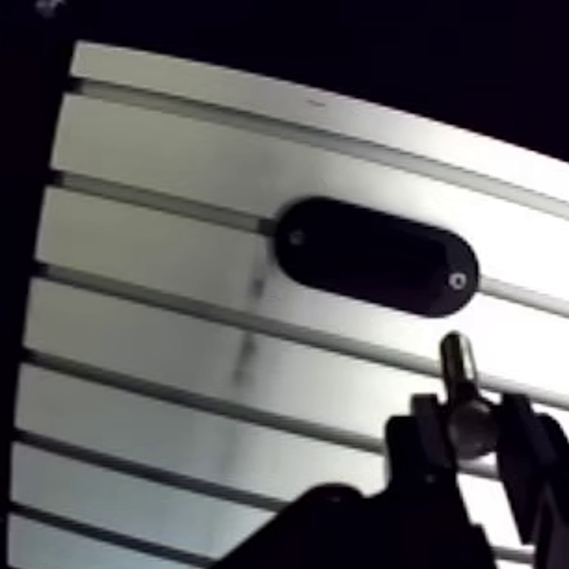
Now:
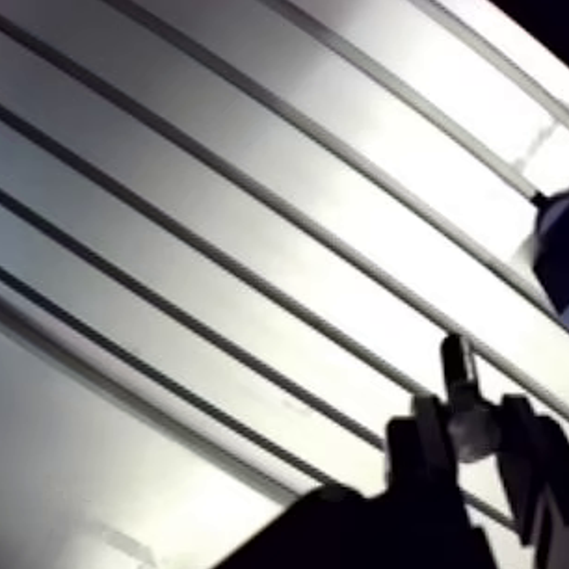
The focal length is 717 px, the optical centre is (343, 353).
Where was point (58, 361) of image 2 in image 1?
out of view
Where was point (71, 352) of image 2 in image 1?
out of view
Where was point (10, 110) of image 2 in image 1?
hidden
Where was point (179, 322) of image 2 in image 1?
out of view
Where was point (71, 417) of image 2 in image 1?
out of view
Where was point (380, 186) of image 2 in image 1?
out of view
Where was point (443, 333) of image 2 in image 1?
out of view
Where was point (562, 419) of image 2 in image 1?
out of view
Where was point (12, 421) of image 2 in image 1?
out of view
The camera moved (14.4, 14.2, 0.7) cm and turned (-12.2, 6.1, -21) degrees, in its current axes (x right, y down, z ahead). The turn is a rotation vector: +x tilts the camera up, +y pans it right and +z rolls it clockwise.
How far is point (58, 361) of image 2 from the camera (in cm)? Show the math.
Same point in image 1: out of view, so can't triangulate
Estimated depth ~ 46.9 cm
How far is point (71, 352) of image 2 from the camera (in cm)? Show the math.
Same point in image 1: out of view, so can't triangulate
Estimated depth ~ 47.5 cm
